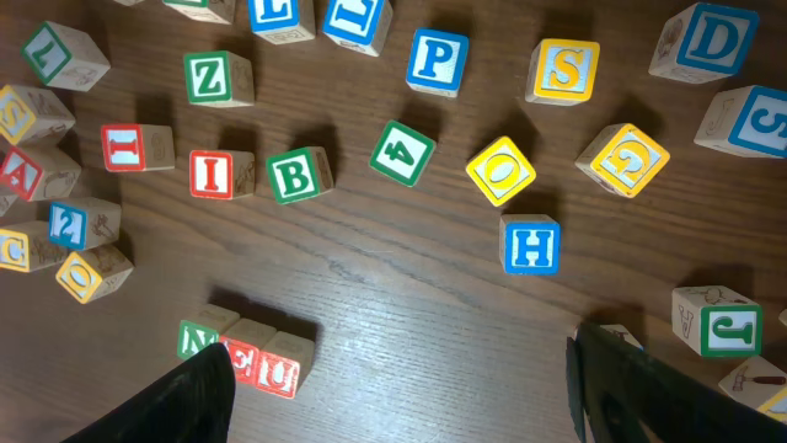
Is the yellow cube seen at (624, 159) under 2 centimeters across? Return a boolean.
false
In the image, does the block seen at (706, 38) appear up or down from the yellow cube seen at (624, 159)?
up
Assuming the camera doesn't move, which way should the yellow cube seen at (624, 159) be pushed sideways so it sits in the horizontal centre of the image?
left
